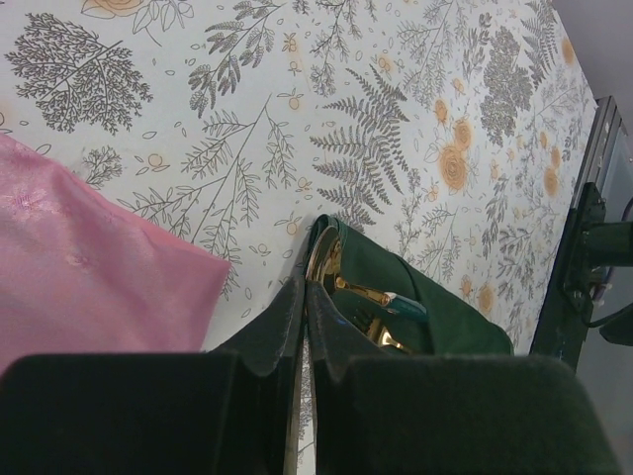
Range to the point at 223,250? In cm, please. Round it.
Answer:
24 cm
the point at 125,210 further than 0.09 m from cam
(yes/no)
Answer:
yes
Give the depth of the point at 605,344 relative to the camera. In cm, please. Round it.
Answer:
60 cm
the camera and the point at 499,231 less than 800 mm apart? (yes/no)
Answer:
yes
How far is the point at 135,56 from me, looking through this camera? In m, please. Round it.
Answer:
0.21 m
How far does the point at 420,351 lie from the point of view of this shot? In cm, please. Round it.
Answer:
31 cm
